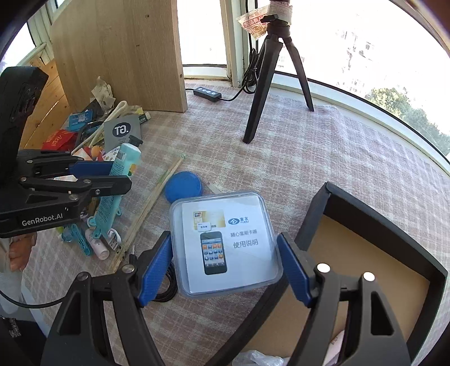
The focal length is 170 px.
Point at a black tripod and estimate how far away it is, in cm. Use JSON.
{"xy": [270, 43], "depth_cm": 16.1}
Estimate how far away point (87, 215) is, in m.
0.21
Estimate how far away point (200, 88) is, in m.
0.33
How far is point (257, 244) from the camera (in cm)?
10.7
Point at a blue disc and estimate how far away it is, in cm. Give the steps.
Location: (185, 184)
Edge pixels: (164, 190), (200, 181)
Apparent size = sqrt((200 - 164)^2 + (190 - 181)^2) = 37 px
True size ≈ 4.9 cm
Depth = focal length * true size / apparent size = 170 * 4.9 / 37 = 22.5 cm
